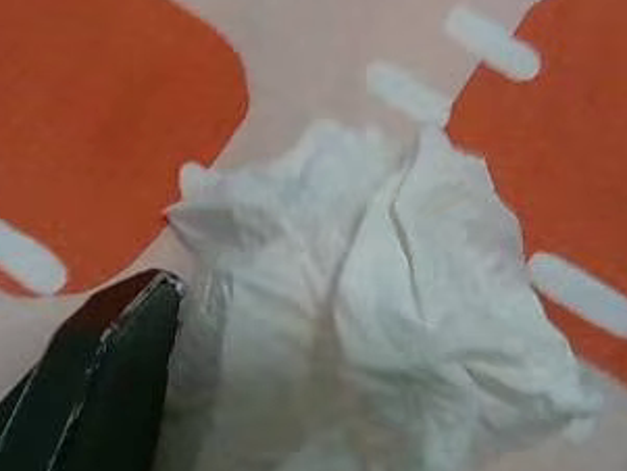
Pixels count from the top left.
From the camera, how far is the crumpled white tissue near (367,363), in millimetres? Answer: 101 mm
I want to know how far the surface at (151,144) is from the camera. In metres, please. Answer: 0.121 m
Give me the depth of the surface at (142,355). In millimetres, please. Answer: 94 mm
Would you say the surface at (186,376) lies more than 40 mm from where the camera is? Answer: yes
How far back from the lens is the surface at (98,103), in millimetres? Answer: 124 mm
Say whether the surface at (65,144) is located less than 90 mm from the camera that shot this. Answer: no
